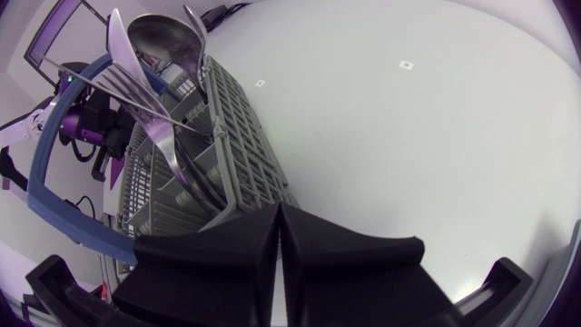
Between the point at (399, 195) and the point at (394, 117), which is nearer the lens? the point at (399, 195)
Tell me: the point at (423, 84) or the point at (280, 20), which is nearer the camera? the point at (423, 84)
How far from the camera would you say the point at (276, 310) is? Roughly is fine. roughly 157 millimeters
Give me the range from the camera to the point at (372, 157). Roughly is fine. roughly 188 millimeters
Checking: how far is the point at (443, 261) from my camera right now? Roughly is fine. roughly 112 millimeters
